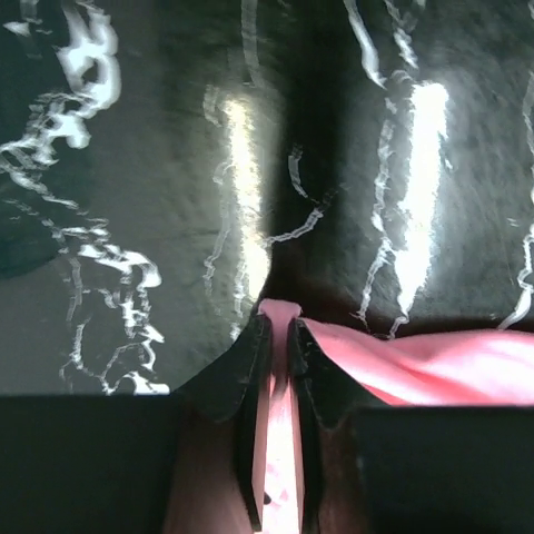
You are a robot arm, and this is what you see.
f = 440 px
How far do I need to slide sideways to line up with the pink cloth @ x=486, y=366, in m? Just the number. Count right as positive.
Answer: 0.08
